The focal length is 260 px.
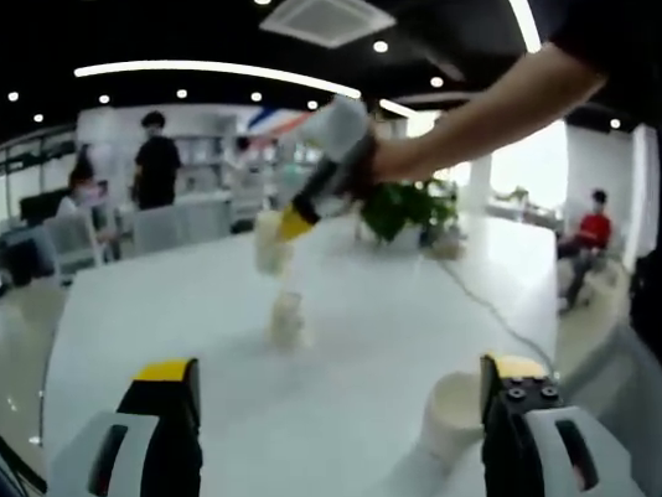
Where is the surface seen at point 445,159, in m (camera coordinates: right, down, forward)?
(0.130, -0.101, 0.267)

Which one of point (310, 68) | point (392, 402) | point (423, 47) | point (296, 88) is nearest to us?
point (392, 402)

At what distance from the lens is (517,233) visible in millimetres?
1304

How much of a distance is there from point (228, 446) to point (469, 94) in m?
5.32

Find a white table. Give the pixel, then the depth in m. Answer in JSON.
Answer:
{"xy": [319, 438], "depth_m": 0.256}

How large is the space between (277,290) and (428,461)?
0.51m

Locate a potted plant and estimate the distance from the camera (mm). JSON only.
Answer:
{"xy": [406, 206], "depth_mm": 814}

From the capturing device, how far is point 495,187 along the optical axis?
14.549 feet

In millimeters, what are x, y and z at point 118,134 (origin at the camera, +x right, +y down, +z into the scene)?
(-3763, -2010, 3186)

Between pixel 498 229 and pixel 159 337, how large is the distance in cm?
168.4

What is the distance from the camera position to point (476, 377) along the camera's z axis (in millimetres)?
214

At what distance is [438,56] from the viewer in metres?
2.94

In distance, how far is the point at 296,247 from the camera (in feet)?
3.24

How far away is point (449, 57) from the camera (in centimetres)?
289.6

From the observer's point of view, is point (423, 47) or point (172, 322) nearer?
point (172, 322)

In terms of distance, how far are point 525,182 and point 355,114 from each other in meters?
5.31

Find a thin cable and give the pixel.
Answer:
[494,309]

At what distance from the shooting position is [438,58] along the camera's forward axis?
3023mm

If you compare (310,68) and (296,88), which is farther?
(296,88)

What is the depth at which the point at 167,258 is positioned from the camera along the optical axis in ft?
2.73
